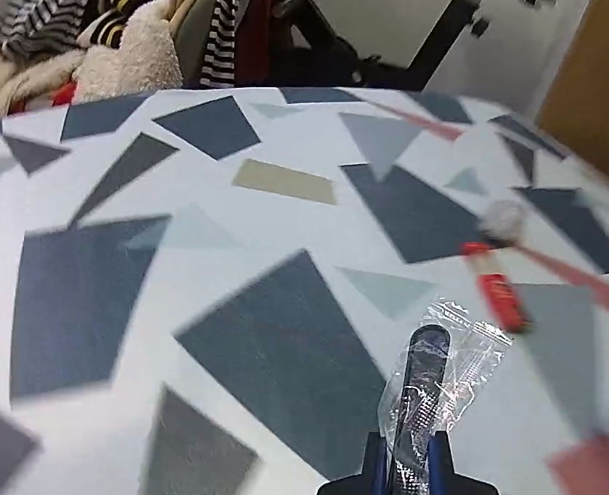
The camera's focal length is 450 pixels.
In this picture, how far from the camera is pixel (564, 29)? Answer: About 987 mm
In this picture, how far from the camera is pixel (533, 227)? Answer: About 376 mm
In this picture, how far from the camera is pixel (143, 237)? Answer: About 299 mm
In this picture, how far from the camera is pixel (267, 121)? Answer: About 468 mm
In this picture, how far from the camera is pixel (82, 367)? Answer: About 214 mm
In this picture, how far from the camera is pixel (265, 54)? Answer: About 937 mm
